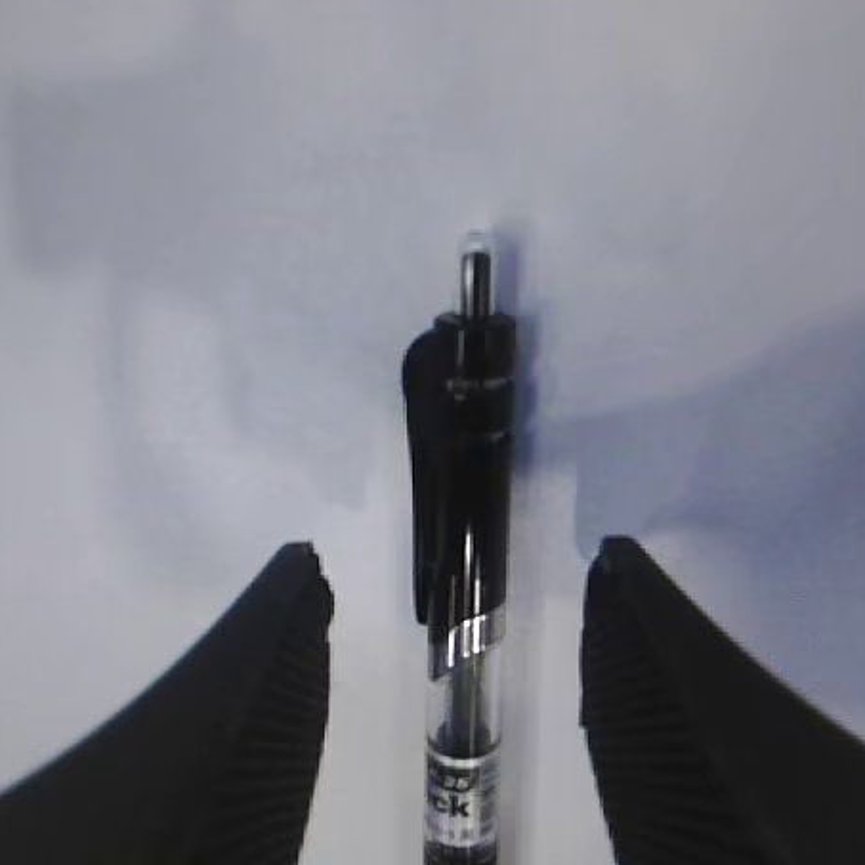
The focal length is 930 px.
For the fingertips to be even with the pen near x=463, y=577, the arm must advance 10 millimeters.
